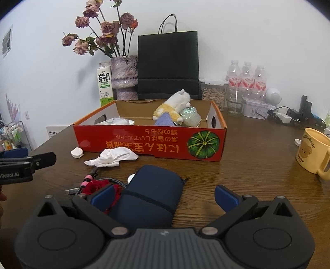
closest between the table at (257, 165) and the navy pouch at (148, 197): The navy pouch
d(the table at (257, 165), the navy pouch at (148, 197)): 0.232 m
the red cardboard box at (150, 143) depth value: 0.290 m
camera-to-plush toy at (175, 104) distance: 0.404 m
